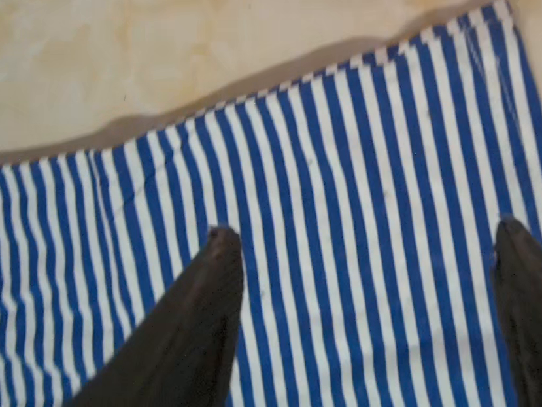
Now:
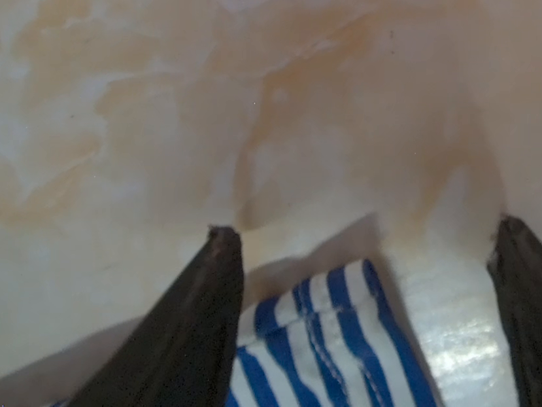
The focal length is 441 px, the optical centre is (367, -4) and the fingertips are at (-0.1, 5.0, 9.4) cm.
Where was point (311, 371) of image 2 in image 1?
[465, 63]
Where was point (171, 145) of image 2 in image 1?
out of view
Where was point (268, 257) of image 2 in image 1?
[438, 3]
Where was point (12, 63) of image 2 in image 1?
out of view
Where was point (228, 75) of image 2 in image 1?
out of view
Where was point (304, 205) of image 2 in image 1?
out of view
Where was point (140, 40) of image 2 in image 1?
out of view
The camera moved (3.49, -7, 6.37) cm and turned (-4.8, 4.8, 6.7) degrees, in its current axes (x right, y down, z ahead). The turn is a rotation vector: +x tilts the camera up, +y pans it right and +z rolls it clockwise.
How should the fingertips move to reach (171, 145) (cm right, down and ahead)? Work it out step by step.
In image 1: out of view, so can't triangulate
Estimated depth ≈ 10.2 cm
Right of the camera ≈ -4.5 cm
Down from the camera ≈ 3.2 cm
From the fingertips = (right, down, depth) - fingertips = (-4.5, 3.2, 10.2) - (-0.1, 5.0, 9.4) = (-4.4, -1.8, 0.8) cm
Is that point where the fingertips would close? no
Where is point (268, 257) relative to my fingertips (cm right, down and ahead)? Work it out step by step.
In image 1: (438, 3)
Lens distortion: small
With the camera's turn undone = (438, 3) rotated by (4.8, -4.8, -6.7) degrees = (399, -40)
Shift in y = -40 - 257 = -297 px
Pixels from centre = -40 - (-4) = -36 px
Depth = (focal length * move down - pixels from centre * move ahead) / shift = (441 * (-7) - (-36) * 6.37) / (-297) = (-3087 - (-229.32)) / (-297) = -2857.68 / (-297) = 9.6 cm
Right of the camera ≈ -2.2 cm
Down from the camera ≈ 5.4 cm
From the fingertips = (right, down, depth) - fingertips = (-2.2, 5.4, 9.6) - (-0.1, 5.0, 9.4) = (-2.1, 0.4, 0.2) cm
Is that point where the fingertips would close? maybe
